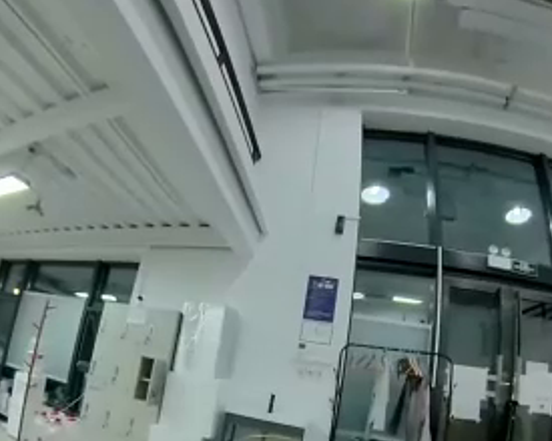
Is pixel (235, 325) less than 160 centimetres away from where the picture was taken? no
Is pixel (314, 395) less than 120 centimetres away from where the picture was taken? no
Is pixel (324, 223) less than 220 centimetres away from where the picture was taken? no
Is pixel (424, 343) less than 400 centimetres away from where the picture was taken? yes
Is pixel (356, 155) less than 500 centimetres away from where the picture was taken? yes
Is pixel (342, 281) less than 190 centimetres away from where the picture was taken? no
